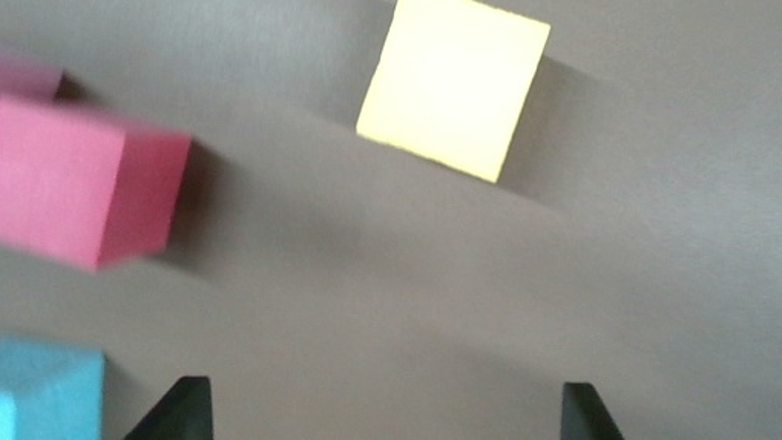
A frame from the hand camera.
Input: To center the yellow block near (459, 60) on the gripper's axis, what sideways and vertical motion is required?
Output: right by 0.023 metres, up by 0.106 metres
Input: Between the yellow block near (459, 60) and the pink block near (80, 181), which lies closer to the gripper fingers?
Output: the yellow block
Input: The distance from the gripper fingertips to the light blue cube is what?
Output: approx. 0.198 metres
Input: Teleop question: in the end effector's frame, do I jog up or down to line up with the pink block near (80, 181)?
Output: up
